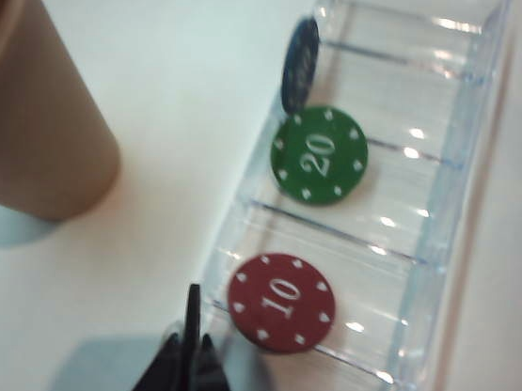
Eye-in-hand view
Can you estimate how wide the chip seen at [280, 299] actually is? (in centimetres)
3.7 centimetres wide.
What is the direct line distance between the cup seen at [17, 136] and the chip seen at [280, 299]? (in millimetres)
That's roughly 99 millimetres.
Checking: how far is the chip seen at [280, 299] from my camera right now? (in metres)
I'd say 0.148 metres.
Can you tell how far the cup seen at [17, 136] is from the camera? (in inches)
It's roughly 5.0 inches from the lens.
